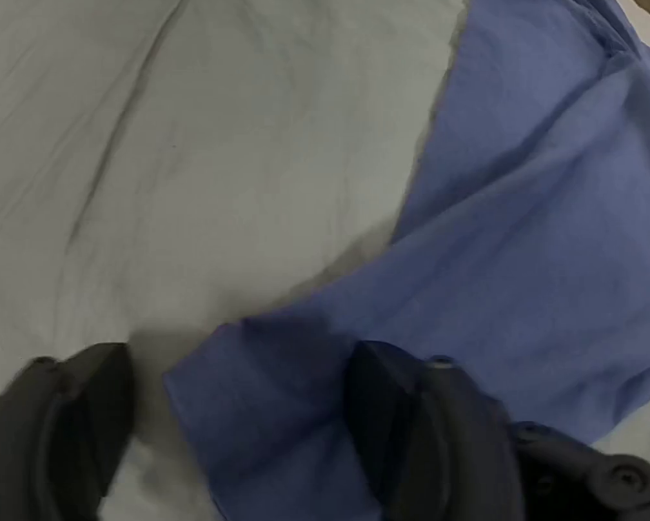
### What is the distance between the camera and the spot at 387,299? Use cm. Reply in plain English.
The spot at 387,299 lies at roughly 14.7 centimetres from the camera.

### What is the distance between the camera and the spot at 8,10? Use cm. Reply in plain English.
The spot at 8,10 lies at roughly 14.0 centimetres from the camera.

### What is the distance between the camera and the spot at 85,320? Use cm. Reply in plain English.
The spot at 85,320 lies at roughly 10.0 centimetres from the camera.

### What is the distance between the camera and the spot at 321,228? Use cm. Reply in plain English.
The spot at 321,228 lies at roughly 13.0 centimetres from the camera.

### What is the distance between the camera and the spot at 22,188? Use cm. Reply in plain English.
The spot at 22,188 lies at roughly 10.8 centimetres from the camera.

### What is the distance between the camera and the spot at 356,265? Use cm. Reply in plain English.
The spot at 356,265 lies at roughly 12.8 centimetres from the camera.

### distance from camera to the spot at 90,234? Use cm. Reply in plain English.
The spot at 90,234 sits 11.0 centimetres from the camera.

